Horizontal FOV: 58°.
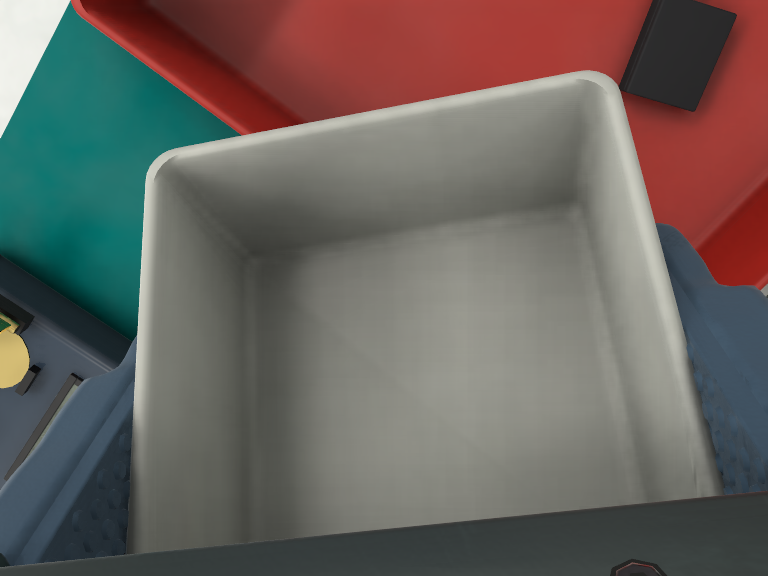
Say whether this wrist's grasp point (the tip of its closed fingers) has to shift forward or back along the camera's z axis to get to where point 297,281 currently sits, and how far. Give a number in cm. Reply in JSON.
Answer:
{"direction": "forward", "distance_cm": 2.1}

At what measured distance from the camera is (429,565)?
6.1 centimetres

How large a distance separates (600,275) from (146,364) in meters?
0.097

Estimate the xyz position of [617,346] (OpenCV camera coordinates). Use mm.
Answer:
(49, 12, 148)

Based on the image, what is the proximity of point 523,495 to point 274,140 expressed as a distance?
0.088 metres

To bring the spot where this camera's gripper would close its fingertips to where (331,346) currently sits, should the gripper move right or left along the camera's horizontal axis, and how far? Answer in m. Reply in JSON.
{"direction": "left", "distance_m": 0.018}

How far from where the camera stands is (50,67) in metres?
0.240

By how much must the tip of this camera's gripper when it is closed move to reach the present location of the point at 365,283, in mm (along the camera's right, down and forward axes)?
(-10, -4, 17)

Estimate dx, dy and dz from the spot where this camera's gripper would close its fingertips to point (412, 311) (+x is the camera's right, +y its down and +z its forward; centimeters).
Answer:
(0.1, 0.2, 1.2)

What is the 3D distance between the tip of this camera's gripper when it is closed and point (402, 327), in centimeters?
1.3

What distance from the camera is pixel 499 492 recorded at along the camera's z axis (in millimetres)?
146

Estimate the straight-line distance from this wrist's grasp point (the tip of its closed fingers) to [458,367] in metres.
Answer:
0.019

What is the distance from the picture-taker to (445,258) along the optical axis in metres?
0.168

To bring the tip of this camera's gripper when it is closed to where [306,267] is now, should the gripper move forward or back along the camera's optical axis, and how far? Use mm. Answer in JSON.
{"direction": "forward", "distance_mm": 22}

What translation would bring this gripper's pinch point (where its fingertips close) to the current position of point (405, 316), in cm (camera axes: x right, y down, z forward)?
(-0.1, 0.4, 1.2)

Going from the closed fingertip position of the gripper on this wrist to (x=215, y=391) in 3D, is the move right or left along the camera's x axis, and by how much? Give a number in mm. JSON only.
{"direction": "left", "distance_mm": 41}

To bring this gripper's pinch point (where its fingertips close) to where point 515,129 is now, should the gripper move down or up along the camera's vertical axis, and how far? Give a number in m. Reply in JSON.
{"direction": "up", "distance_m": 0.034}

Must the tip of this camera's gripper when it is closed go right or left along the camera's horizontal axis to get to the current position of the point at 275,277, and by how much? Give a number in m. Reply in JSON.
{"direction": "left", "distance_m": 0.033}

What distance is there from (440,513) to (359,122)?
8.2 cm

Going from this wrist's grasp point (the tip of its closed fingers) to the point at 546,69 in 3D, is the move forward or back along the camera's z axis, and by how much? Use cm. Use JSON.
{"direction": "forward", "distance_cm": 7.2}
